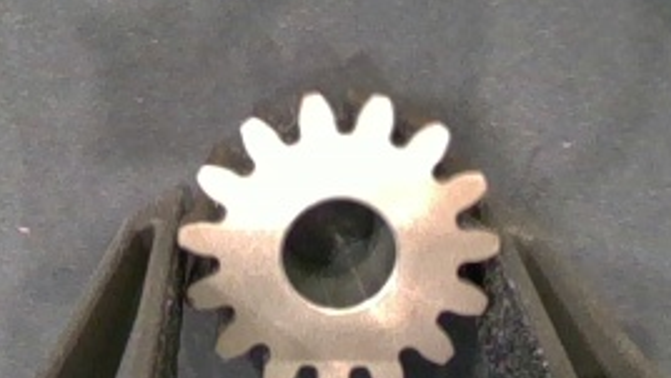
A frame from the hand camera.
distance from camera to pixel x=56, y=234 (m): 0.127
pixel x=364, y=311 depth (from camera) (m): 0.112
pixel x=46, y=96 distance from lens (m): 0.124
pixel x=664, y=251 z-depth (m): 0.140
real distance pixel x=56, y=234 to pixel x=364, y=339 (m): 0.053
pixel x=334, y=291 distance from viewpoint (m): 0.119
